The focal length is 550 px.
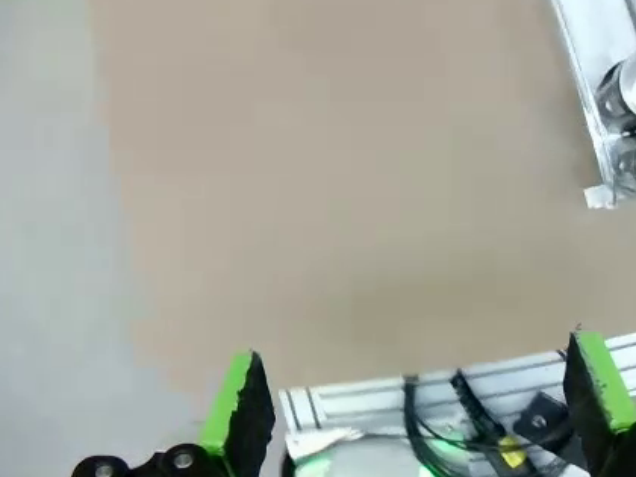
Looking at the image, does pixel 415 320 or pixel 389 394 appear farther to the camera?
pixel 389 394

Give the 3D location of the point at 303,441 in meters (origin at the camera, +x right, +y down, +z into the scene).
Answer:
(-0.024, 0.285, 0.737)

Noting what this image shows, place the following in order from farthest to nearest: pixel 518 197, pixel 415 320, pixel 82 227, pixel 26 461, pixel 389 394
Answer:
pixel 26 461
pixel 82 227
pixel 389 394
pixel 415 320
pixel 518 197

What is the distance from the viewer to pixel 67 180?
1.63 meters

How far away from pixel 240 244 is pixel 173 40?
0.774ft

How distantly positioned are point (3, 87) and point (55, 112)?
309 mm

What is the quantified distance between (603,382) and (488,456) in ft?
1.95

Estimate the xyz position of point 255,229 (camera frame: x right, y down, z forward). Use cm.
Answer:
(-6.4, -0.9, 55.9)

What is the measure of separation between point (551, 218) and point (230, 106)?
0.33 m

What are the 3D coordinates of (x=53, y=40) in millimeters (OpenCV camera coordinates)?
(-884, -631, 1583)

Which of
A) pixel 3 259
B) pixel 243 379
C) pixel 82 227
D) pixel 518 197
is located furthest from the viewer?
pixel 3 259

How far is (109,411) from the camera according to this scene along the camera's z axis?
1702 millimetres

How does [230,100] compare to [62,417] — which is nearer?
[230,100]

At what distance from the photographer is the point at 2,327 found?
184.8 centimetres

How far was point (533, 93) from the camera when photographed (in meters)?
0.45

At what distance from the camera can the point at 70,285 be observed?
1.68m

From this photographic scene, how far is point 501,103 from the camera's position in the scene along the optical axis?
0.46 meters

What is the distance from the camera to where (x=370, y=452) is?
671 mm

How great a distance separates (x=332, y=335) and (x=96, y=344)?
137.3 cm

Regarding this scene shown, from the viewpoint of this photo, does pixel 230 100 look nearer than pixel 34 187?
Yes

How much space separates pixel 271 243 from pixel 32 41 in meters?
1.56

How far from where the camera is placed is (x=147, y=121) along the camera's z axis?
588mm

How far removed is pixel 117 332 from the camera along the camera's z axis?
163.5 centimetres
